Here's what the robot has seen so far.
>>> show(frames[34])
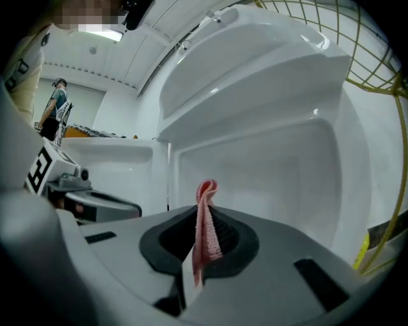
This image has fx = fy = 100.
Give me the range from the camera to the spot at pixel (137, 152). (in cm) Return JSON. {"estimate_cm": 19.4}
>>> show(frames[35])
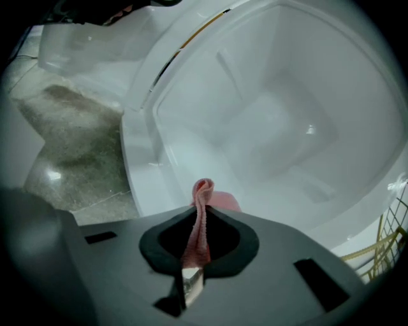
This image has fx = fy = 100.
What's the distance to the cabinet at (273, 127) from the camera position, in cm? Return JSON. {"estimate_cm": 17.8}
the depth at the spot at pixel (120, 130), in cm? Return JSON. {"estimate_cm": 12.8}
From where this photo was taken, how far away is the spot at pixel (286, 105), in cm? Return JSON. {"estimate_cm": 15.4}
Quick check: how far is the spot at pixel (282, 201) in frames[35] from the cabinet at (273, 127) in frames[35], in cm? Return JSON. {"estimate_cm": 16.4}
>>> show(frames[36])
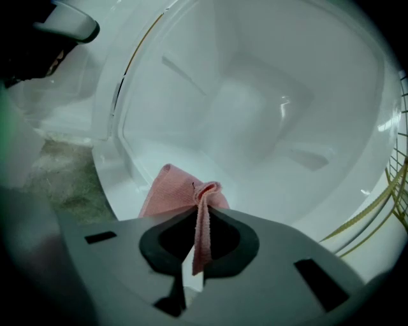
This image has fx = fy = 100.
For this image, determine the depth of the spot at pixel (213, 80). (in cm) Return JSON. {"estimate_cm": 17.8}
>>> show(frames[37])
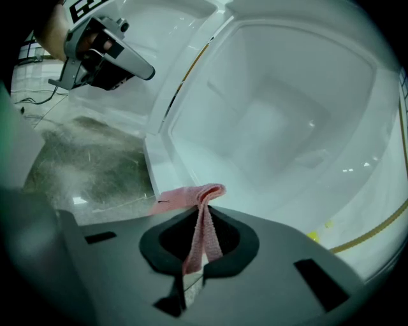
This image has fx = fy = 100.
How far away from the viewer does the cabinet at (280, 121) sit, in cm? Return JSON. {"estimate_cm": 18.4}
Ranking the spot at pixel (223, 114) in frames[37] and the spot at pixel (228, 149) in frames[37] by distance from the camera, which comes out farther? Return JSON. {"estimate": "spot at pixel (228, 149) in frames[37]"}
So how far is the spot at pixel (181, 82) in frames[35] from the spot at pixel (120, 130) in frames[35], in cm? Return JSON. {"estimate_cm": 12.8}
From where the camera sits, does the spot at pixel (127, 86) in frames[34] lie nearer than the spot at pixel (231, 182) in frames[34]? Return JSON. {"estimate": false}
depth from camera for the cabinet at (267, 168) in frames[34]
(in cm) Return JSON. {"estimate_cm": 21.1}
